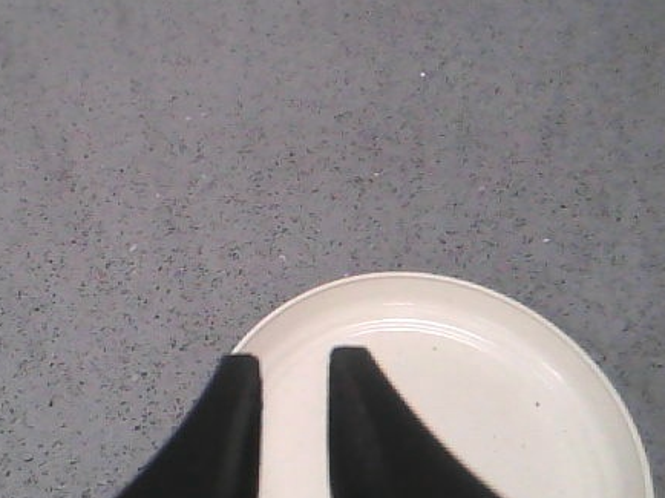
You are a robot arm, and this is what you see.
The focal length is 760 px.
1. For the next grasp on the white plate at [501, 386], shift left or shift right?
Right.
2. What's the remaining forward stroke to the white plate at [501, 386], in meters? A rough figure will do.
0.21 m.
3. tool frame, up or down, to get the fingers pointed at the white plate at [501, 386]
Down.
